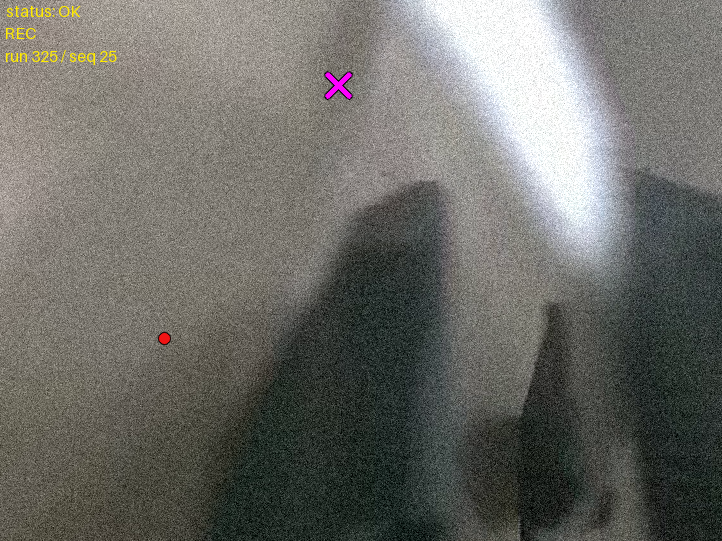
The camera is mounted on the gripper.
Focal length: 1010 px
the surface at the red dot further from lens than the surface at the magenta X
no
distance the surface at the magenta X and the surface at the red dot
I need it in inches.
~1.5 inches
